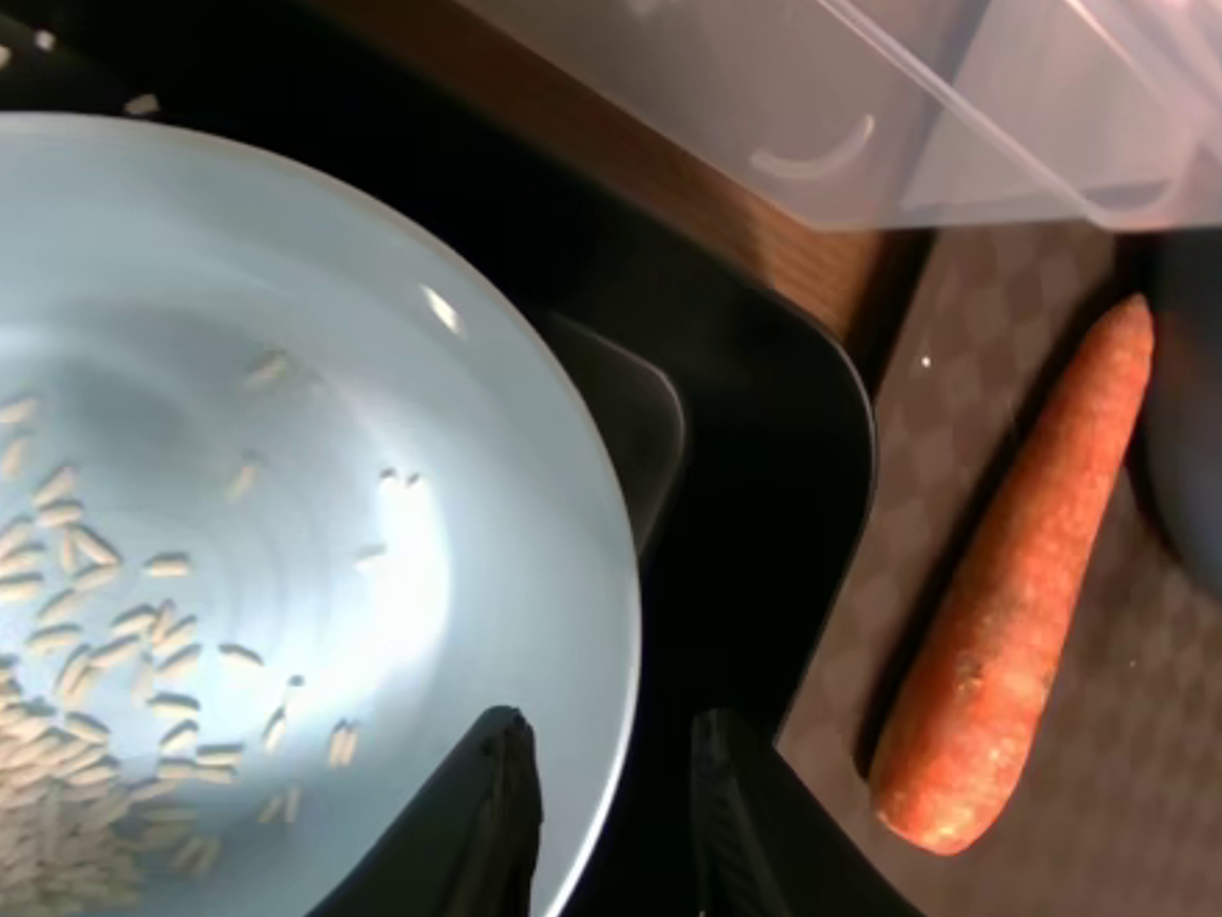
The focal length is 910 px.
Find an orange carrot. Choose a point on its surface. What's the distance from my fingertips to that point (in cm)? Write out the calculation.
Where the fingertips would meet: pixel (595, 754), depth ≈ 9.5 cm
Orange carrot: pixel (951, 751), depth ≈ 18.3 cm
Ahead = object depth − fingertip depth = 18.3 − 9.5 = 8.8 cm
Right of the fingertips ≈ 7.2 cm
Down from the fingertips ≈ 3.1 cm
Straight-line distance = √(ahead² + right² + down²) = √(8.8² + 7.2² + 3.1²) = 11.8 cm
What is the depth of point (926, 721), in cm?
18.8
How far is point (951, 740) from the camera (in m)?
0.184
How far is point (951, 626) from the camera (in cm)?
19.5
